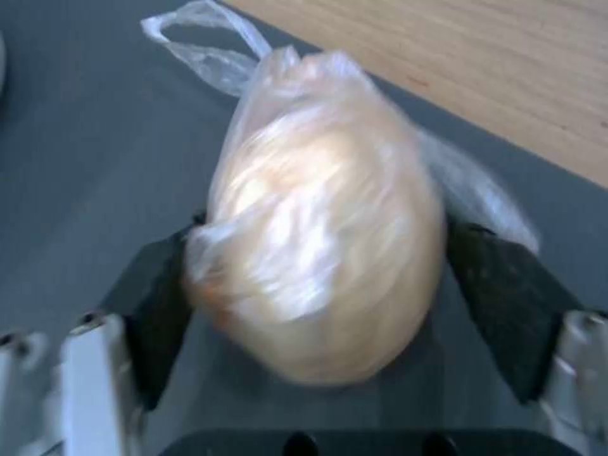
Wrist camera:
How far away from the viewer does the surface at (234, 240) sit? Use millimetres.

95 mm.

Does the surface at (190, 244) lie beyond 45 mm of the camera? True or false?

True.

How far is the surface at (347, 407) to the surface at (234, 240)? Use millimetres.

63 mm.

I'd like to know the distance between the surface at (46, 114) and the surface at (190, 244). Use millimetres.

120 mm.

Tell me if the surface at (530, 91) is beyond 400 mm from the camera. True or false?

False.

